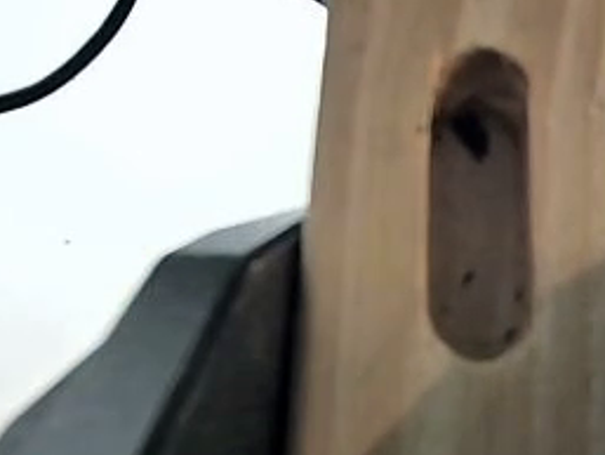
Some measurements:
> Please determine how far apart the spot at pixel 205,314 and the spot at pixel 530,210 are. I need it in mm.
37 mm
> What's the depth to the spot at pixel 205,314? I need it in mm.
68 mm
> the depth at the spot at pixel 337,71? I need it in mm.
87 mm
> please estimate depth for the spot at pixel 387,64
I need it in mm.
85 mm
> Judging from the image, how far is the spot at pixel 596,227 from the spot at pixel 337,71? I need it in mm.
36 mm
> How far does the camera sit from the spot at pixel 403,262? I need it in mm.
79 mm
